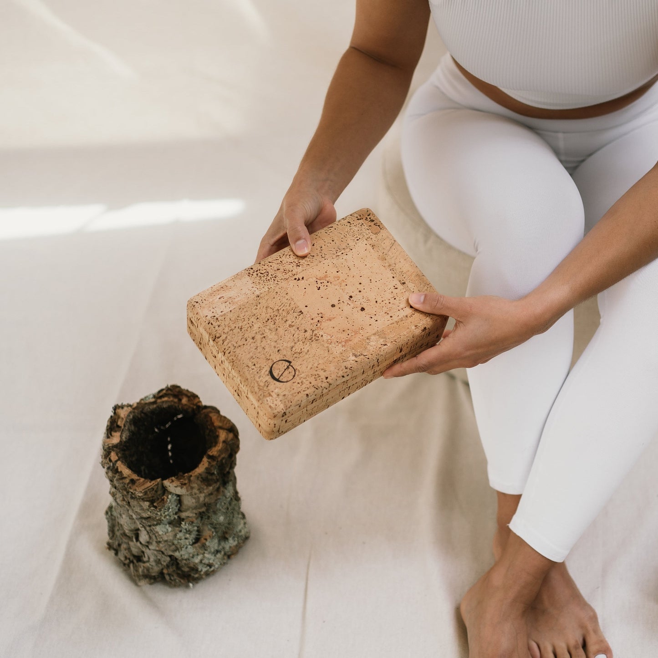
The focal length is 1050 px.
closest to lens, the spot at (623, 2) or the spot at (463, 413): the spot at (623, 2)
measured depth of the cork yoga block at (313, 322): 0.968 m
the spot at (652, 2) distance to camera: 0.983 m
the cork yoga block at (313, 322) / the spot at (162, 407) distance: 0.205 m
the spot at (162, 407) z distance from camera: 1.070 m
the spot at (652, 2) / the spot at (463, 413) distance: 0.525 m
